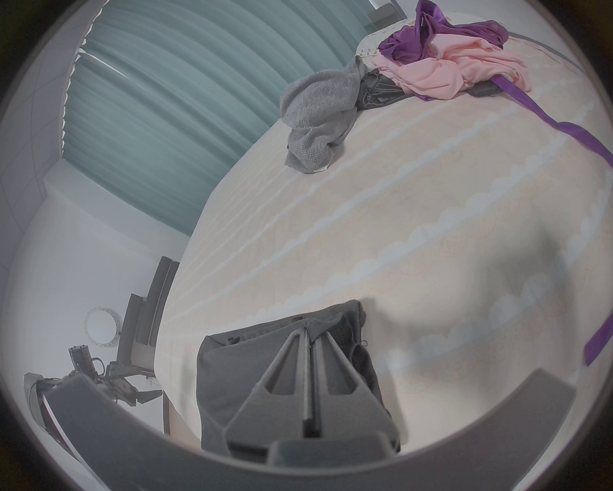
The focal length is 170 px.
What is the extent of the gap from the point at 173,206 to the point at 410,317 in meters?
2.534

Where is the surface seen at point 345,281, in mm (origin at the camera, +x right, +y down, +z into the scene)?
(35, 32, 146)

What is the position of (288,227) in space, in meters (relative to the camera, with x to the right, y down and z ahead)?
(-0.026, -0.027, 0.243)

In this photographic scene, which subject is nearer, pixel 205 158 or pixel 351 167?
pixel 351 167

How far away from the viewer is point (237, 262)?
310 millimetres

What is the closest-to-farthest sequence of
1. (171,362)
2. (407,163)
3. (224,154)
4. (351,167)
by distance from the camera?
(407,163)
(351,167)
(171,362)
(224,154)

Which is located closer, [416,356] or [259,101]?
[416,356]

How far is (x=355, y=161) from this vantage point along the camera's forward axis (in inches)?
8.26

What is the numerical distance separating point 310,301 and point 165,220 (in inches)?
108.44

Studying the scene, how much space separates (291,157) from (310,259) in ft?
0.676

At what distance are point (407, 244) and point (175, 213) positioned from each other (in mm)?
2606

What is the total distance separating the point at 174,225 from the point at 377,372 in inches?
111.54

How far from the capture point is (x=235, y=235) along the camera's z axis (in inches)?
15.04

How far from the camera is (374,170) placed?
0.180m

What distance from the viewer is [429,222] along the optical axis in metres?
0.116

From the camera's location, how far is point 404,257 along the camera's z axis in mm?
119

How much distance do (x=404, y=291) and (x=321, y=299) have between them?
2.97 inches

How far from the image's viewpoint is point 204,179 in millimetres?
1550

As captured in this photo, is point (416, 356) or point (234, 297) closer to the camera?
point (416, 356)

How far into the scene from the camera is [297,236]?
220 mm

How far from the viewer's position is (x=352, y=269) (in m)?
0.146

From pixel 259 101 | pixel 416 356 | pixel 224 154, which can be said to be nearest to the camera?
pixel 416 356

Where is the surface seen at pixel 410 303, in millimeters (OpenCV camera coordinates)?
(74, 40, 103)
